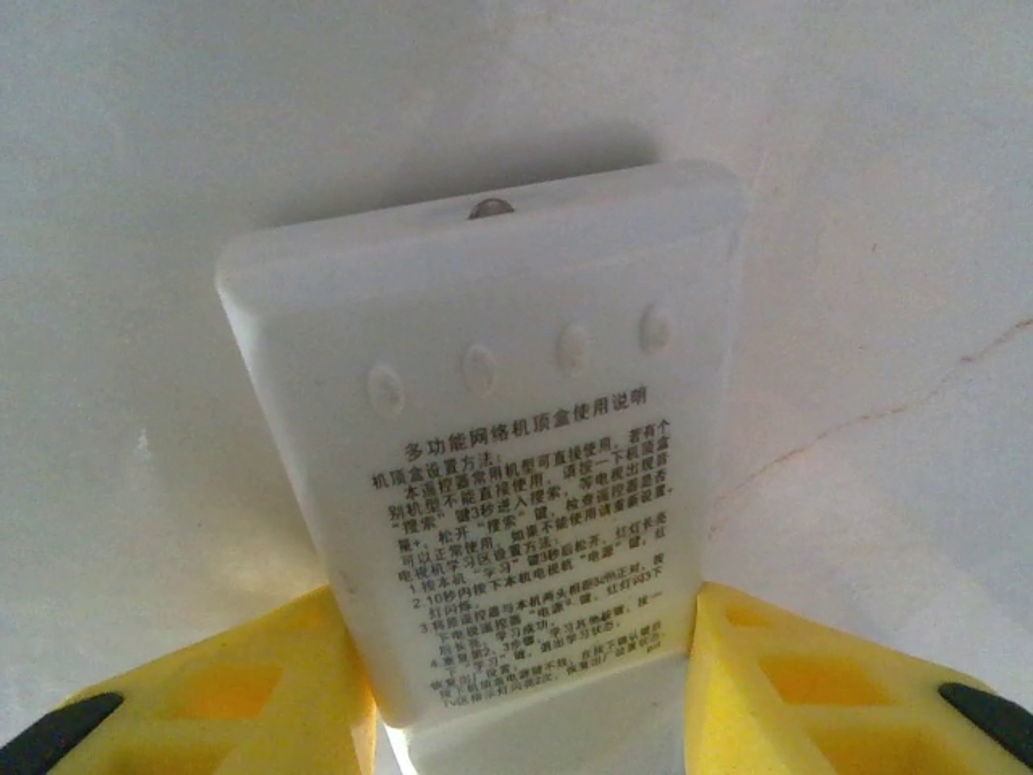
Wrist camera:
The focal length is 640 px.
Q: Give me the depth of the remote control. Report lengths in centimetres. Number only.
A: 6.1
Q: 3 cm wide hole, the remote control pass or not
Answer yes or no.
A: No.
